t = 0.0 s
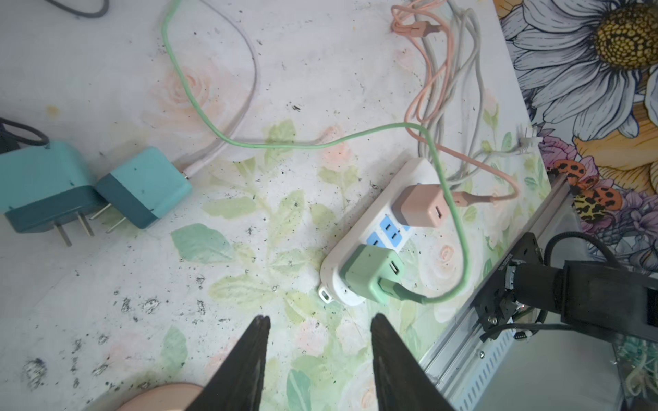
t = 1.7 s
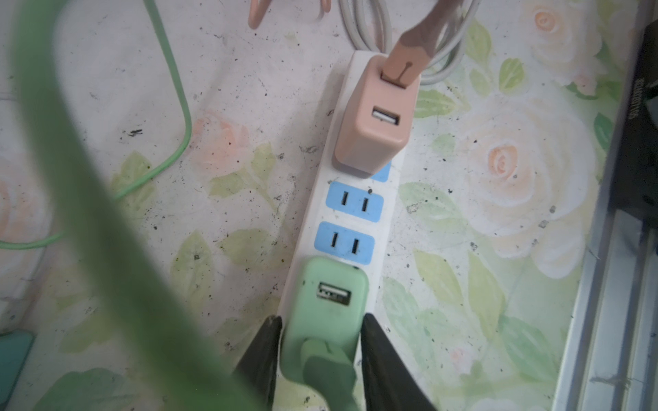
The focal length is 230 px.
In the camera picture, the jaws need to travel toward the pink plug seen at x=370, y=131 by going up.
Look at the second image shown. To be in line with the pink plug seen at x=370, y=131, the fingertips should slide two centimetres to the right.
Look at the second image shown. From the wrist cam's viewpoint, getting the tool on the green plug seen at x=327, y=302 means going up.
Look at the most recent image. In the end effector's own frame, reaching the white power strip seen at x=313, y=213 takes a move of zero centimetres to the left, two centimetres up and six centimetres forward.
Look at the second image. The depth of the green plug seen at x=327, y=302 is eight centimetres.
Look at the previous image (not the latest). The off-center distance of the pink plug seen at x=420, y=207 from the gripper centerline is ten centimetres to the right.
